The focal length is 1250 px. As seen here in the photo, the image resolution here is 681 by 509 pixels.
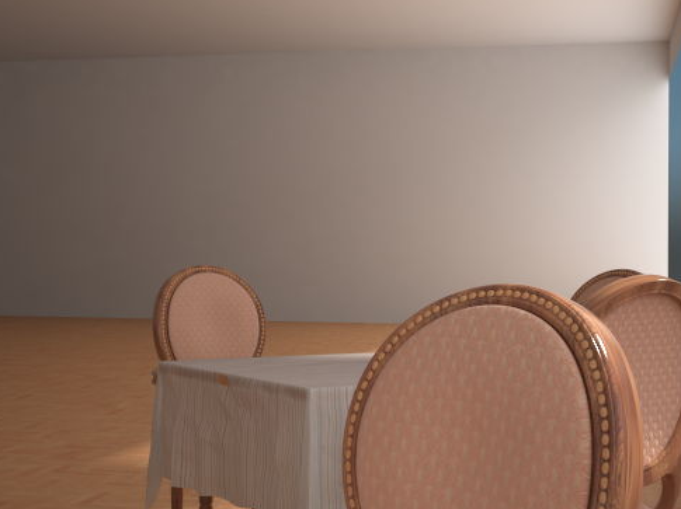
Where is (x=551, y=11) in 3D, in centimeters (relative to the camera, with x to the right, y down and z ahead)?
(259, -299, 1537)

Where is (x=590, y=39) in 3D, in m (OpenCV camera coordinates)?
(3.46, -2.98, 17.35)

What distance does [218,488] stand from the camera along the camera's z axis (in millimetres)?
3024

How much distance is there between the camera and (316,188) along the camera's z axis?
18.4 m

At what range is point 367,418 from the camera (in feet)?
4.79

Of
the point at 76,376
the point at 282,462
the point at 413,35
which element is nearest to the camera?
the point at 282,462

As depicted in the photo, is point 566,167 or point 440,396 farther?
point 566,167

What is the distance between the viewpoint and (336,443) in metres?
2.70

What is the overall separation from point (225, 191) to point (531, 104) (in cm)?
469

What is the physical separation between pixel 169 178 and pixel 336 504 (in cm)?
1647

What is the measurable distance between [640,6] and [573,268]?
162 inches

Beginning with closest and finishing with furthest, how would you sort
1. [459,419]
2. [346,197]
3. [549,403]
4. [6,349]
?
[549,403] → [459,419] → [6,349] → [346,197]

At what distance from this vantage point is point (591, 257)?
17588mm

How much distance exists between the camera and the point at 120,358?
1158cm

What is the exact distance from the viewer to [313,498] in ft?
8.70

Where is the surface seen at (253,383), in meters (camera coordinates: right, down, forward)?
(-0.20, 0.30, 2.87)

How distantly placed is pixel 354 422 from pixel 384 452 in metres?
0.07

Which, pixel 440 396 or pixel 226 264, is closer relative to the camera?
pixel 440 396

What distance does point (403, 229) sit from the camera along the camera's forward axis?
714 inches

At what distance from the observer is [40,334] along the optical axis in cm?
1493

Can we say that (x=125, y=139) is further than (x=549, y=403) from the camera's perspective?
Yes

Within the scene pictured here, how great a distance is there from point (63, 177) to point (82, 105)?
1147 millimetres

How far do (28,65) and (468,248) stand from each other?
745 cm
